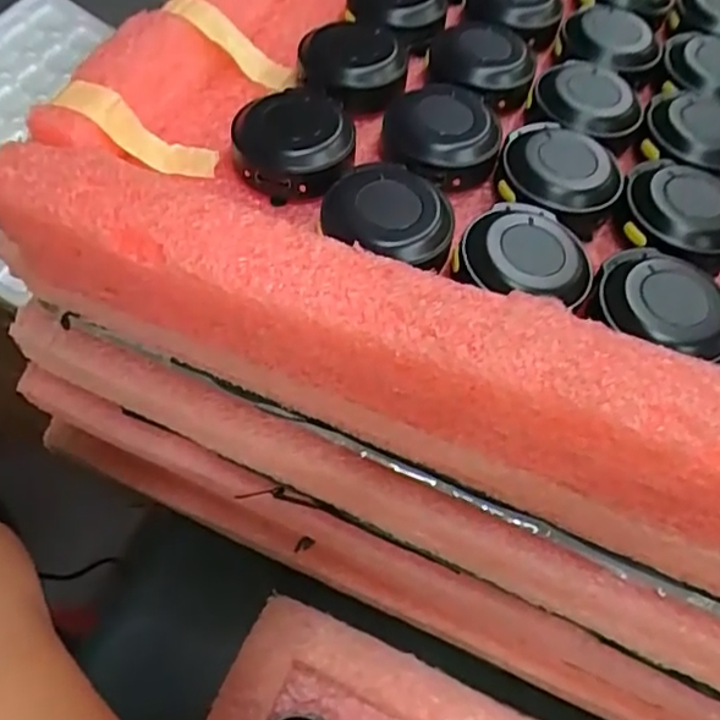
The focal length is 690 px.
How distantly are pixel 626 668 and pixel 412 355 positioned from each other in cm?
14.3

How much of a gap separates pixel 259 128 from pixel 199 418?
0.272ft

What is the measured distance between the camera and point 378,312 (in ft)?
0.419

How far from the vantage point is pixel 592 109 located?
0.180 metres

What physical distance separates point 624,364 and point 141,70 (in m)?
0.131

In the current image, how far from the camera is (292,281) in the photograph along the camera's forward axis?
0.130 meters

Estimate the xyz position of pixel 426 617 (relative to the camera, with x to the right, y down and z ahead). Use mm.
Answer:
(27, 106, 283)

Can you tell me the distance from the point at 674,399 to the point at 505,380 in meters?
0.031

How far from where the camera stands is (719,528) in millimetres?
138

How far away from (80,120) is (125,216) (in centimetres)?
3.6

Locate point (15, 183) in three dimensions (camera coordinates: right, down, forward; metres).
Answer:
(-0.069, -0.035, 0.137)

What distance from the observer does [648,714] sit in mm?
265

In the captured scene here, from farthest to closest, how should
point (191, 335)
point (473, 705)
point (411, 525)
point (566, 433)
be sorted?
1. point (473, 705)
2. point (411, 525)
3. point (191, 335)
4. point (566, 433)

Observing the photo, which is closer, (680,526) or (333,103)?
(680,526)

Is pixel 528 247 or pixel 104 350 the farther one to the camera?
pixel 104 350

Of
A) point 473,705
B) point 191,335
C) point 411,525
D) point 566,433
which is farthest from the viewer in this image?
point 473,705

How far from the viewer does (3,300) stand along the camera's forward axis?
652 millimetres

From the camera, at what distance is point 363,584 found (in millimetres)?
286

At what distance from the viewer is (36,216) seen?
0.452 ft

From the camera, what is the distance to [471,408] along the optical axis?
135mm

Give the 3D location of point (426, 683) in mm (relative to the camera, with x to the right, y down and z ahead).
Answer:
(25, 125, 266)

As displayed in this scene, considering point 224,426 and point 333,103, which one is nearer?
point 333,103

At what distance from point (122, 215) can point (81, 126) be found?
3.4cm
